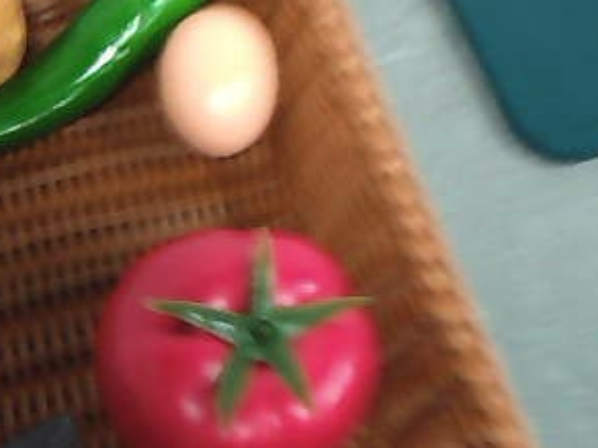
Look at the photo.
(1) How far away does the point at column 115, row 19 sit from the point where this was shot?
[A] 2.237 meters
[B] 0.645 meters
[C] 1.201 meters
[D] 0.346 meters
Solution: [D]
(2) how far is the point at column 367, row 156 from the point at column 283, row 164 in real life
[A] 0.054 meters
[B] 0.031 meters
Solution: [A]
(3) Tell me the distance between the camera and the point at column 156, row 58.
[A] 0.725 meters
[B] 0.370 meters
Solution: [B]
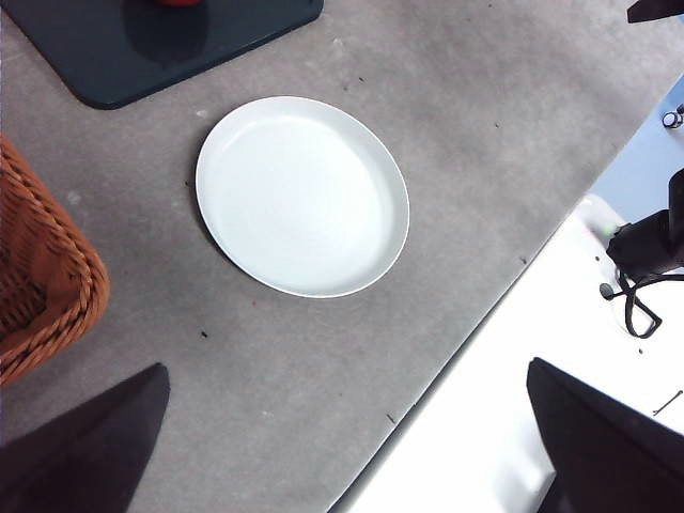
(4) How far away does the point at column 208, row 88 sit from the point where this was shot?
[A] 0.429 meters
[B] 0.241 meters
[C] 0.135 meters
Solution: [A]
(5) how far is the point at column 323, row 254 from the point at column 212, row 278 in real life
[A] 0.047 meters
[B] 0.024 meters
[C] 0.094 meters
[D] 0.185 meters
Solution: [C]
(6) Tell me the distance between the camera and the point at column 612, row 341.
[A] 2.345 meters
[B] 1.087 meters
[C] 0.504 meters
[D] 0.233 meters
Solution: [C]
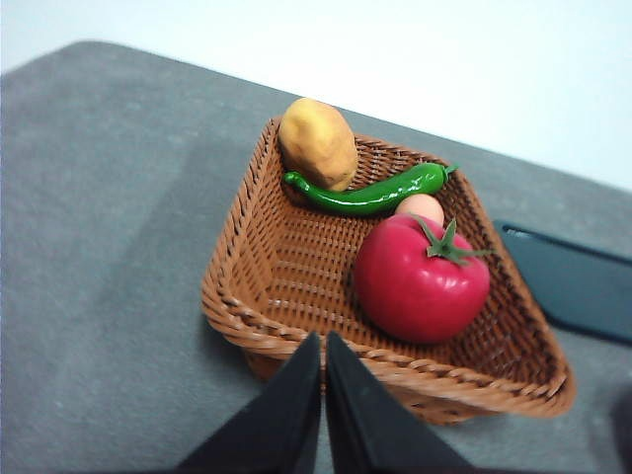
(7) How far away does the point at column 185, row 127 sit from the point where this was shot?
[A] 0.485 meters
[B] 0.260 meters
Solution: [A]
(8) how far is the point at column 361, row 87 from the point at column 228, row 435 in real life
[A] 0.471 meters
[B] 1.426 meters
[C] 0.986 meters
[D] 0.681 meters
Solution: [D]
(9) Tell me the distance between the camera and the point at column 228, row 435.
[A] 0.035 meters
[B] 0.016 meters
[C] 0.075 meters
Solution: [C]
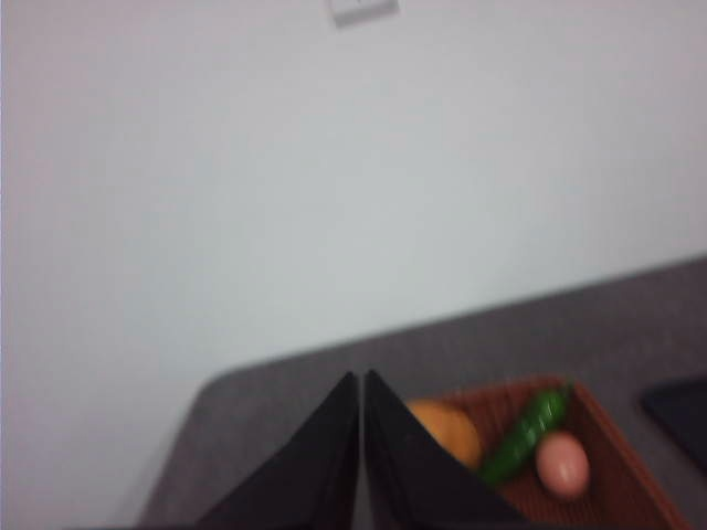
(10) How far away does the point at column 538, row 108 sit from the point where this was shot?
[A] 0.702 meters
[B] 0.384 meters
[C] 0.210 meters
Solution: [A]
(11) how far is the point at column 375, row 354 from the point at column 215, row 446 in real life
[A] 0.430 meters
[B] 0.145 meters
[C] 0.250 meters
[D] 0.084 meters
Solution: [C]
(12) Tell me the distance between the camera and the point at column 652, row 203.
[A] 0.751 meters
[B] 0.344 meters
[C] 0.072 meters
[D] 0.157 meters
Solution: [A]
